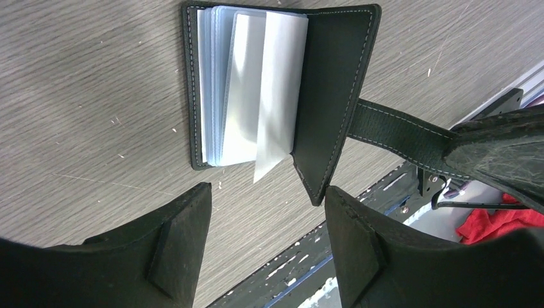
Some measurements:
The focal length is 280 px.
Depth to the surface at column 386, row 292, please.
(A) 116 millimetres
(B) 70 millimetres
B
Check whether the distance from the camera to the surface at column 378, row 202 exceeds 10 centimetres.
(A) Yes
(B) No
A
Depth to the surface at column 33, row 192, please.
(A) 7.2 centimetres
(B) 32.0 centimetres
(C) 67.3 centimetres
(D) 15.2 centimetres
D
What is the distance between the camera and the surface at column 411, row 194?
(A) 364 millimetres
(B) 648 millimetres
A
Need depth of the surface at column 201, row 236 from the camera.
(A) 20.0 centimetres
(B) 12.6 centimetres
B
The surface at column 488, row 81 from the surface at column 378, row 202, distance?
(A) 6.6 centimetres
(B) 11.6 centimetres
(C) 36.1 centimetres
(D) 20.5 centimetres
D
